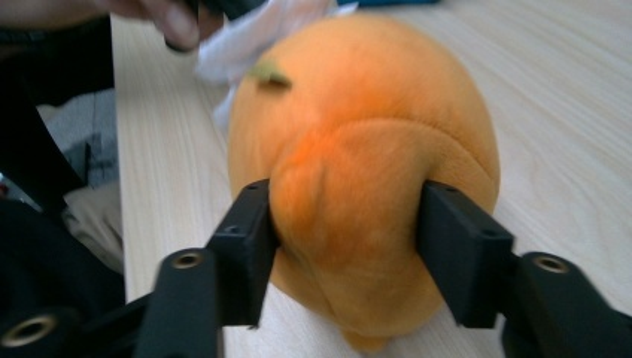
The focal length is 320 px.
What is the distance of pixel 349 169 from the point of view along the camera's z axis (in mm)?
83

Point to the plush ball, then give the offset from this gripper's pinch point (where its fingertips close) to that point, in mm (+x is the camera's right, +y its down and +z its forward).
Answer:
[358, 185], offset (2, -7, -29)

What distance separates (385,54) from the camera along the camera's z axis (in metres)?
0.109

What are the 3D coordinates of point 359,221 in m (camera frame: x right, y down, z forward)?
(0.012, 0.011, 0.084)

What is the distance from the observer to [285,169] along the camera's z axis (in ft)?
0.277

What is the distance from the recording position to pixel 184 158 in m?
0.246

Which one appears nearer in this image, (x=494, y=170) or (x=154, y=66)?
(x=494, y=170)

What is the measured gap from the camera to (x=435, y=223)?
8.4 cm

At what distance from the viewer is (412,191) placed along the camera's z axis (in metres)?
0.089

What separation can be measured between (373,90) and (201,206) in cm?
16.0

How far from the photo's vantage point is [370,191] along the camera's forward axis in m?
0.084

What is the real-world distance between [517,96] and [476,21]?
0.323ft

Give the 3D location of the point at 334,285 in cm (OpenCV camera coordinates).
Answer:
(0.6, 3.0, 9.1)

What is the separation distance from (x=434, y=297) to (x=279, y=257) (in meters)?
0.053

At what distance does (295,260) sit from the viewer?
91 mm

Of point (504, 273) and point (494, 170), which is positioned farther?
point (494, 170)

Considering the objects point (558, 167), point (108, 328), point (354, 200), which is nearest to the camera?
point (108, 328)

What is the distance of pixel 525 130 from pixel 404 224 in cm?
16.9
